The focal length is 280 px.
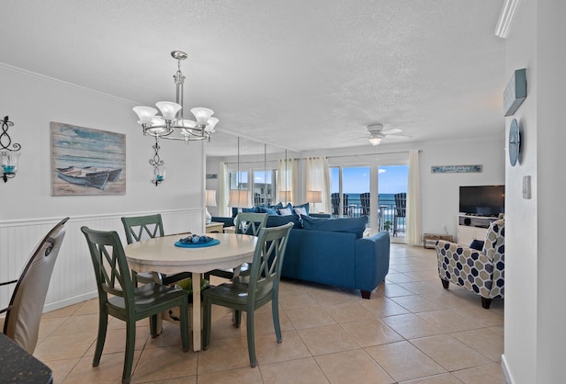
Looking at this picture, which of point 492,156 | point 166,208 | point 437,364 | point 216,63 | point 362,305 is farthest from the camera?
point 492,156

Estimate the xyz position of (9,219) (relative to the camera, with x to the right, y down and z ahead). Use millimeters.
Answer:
(-2558, 253, 2602)

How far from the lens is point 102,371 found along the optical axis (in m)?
1.89

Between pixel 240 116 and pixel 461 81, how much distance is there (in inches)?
112

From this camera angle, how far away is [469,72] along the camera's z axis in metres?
2.67

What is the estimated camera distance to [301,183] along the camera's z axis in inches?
311

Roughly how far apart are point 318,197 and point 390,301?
4.06 m

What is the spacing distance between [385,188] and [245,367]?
5.84 meters

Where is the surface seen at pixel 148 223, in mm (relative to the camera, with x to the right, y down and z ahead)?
(-1414, 332, 2934)

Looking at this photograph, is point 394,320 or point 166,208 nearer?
point 394,320

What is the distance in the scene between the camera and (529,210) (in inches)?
55.9

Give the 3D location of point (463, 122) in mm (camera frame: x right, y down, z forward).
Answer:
(2928, -1127, 4580)

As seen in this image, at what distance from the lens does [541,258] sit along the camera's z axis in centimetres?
128

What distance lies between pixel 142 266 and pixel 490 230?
3.31m

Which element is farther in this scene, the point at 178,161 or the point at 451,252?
the point at 178,161

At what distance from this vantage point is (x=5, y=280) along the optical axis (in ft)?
8.55

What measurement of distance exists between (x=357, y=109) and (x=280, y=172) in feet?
13.8

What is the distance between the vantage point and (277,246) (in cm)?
226

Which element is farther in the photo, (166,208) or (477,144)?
(477,144)

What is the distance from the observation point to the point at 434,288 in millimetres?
3579

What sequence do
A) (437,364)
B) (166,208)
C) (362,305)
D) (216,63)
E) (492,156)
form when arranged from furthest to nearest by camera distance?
(492,156) > (166,208) > (362,305) > (216,63) > (437,364)

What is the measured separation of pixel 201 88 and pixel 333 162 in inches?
193

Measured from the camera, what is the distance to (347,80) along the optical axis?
289 centimetres
